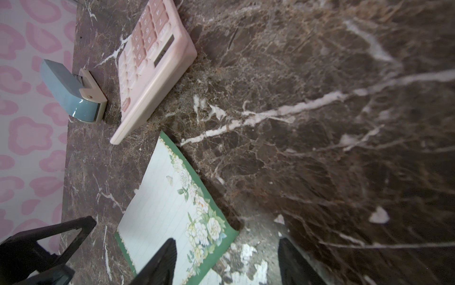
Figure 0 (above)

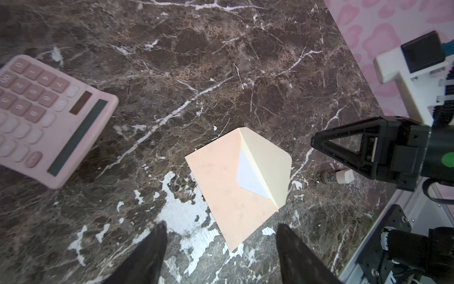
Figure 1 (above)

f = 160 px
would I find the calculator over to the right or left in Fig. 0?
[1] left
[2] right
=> [1]
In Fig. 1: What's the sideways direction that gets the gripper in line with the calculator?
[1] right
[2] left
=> [2]
